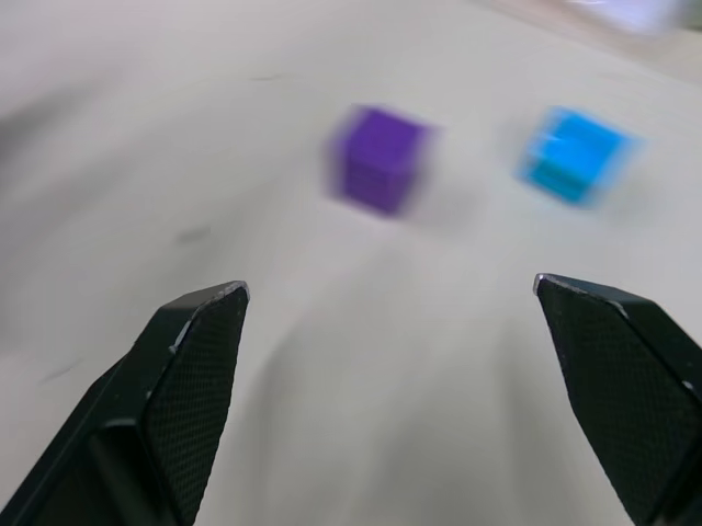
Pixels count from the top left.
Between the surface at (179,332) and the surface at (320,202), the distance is 12 centimetres.
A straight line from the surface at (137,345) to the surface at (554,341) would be 9 centimetres long.
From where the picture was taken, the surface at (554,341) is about 10 centimetres away.
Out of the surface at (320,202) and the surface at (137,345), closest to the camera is the surface at (137,345).
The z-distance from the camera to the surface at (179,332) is 7 centimetres.
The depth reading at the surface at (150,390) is 6 centimetres.
